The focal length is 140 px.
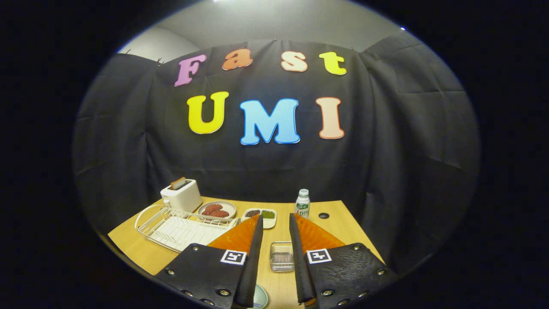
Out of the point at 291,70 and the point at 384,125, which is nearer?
the point at 384,125

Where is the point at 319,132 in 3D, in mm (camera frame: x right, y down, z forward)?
(243, -187, 795)

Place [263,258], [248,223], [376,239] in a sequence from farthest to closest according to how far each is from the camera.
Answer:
[376,239] > [263,258] > [248,223]

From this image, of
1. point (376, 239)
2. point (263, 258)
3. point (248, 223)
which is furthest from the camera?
point (376, 239)

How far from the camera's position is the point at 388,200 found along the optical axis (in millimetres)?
618

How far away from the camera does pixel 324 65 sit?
0.701 m

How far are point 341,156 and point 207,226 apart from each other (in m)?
0.845

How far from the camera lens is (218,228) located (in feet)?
1.562

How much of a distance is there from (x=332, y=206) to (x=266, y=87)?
2.872 ft

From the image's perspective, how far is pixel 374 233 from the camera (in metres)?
0.651

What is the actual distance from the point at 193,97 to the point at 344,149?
1.074 metres

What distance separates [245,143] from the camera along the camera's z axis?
80.5cm

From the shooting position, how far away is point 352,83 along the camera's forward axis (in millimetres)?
712

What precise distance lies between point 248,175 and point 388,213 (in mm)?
925

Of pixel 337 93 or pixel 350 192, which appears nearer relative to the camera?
pixel 337 93

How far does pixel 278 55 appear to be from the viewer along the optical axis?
684 millimetres

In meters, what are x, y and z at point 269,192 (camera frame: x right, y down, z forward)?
(-0.058, 0.230, 0.865)

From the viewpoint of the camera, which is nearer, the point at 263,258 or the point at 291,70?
the point at 263,258

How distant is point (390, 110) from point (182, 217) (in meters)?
1.300

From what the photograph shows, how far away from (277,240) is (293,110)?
0.759 m

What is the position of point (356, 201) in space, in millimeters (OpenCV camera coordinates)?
(552, 335, 849)

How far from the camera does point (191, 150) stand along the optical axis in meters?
0.804

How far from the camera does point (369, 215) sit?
2.386 ft
